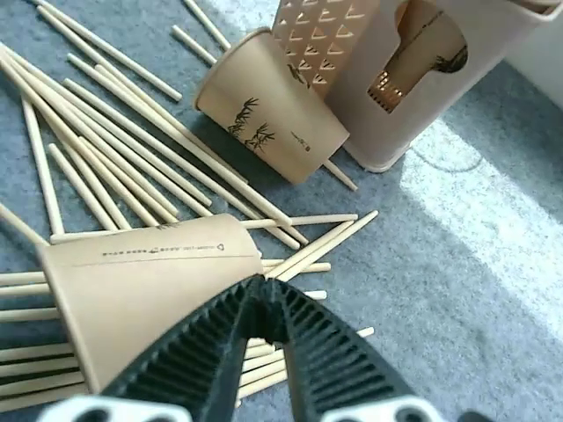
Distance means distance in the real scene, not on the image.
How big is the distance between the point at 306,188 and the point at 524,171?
0.229 meters

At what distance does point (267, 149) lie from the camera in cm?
25.4

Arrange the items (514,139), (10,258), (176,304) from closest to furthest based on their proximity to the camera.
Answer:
(176,304) < (10,258) < (514,139)

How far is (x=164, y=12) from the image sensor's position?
31.5cm

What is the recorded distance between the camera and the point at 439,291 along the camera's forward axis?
29.5 centimetres

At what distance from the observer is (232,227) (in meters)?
0.197

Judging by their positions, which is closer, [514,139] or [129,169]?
[129,169]

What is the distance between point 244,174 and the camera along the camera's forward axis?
0.924ft

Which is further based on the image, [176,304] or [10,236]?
[10,236]

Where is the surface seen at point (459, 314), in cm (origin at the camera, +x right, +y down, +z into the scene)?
(12.4, 7.6, 29.3)

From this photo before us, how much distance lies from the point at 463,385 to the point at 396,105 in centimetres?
19.6

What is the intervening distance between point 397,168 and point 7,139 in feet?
0.899

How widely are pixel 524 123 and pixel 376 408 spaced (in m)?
0.424

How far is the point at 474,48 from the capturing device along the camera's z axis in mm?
206

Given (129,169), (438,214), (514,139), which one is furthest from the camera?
(514,139)

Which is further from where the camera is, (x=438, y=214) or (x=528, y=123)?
(x=528, y=123)

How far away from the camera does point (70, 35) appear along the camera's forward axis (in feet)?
0.903

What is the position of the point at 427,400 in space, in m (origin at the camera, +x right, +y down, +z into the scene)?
(0.089, 0.124, 0.260)

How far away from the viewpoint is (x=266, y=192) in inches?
11.08

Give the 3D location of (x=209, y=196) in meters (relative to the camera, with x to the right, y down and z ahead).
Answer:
(-0.055, -0.010, 0.266)

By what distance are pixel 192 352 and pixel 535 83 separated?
49.4 centimetres

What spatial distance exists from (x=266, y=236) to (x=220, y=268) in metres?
0.088

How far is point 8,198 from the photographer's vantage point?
0.226 meters
